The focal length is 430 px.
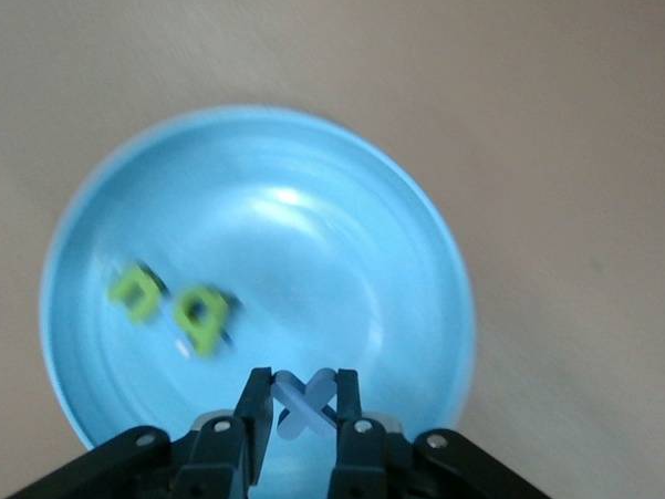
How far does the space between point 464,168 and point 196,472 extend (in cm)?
17.6

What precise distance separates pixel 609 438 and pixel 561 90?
179 millimetres

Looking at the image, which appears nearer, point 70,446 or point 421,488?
point 421,488

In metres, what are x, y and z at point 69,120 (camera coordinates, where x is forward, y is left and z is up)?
(0.216, 0.134, 0.066)

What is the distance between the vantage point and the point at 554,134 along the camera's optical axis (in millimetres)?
209

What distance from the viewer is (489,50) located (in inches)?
8.11

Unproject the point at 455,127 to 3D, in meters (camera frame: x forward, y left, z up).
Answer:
(0.210, -0.060, 0.060)

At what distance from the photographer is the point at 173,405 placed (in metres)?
0.221

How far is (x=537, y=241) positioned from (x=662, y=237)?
0.061m

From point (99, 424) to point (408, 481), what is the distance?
171 mm

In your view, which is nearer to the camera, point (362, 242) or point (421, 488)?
point (421, 488)

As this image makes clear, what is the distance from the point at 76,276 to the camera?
206 mm

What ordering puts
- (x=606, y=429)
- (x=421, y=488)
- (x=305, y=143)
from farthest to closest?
1. (x=606, y=429)
2. (x=305, y=143)
3. (x=421, y=488)

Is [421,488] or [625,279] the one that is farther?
[625,279]

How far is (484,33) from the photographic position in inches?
8.09

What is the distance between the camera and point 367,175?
19.7 cm

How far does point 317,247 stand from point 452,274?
6.6 cm

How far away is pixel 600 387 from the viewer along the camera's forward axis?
219 millimetres

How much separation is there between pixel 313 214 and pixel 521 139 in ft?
0.355

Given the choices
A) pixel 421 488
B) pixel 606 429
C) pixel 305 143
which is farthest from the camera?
pixel 606 429

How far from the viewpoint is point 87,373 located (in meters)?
0.212

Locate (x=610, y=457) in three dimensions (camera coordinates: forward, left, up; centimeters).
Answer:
(22.2, -14.4, -10.8)

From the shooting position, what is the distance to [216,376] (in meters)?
0.220
